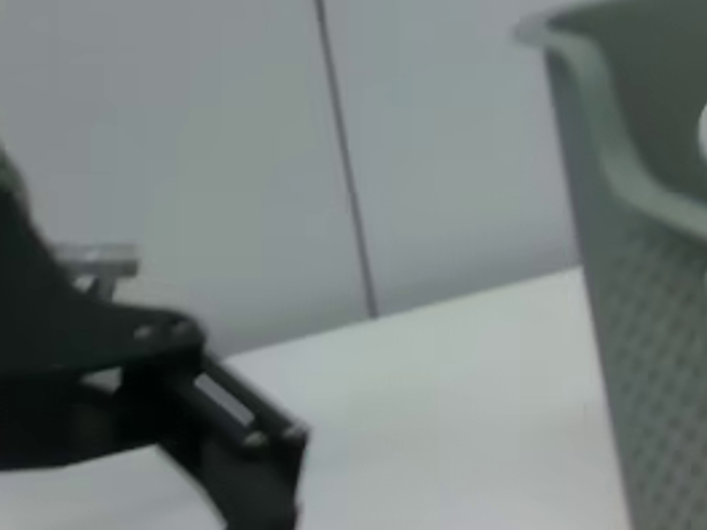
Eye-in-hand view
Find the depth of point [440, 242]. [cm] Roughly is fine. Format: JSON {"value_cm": 91}
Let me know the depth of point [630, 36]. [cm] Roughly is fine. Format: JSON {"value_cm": 51}
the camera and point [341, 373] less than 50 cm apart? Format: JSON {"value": false}
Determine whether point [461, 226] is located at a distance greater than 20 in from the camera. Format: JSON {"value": true}
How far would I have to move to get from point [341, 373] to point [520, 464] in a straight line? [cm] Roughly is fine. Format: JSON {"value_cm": 15}
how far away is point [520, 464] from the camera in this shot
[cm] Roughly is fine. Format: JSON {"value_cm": 66}
